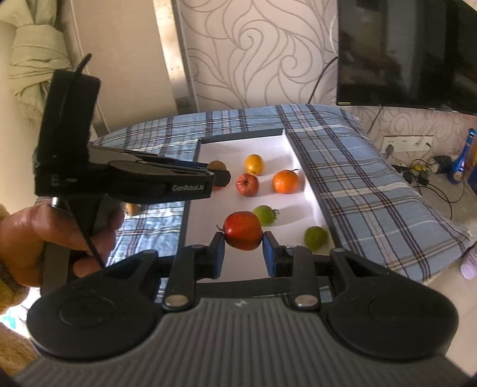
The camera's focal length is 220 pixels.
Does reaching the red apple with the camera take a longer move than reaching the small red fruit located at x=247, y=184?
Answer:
no
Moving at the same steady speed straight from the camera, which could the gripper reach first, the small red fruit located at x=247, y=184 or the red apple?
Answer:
the red apple
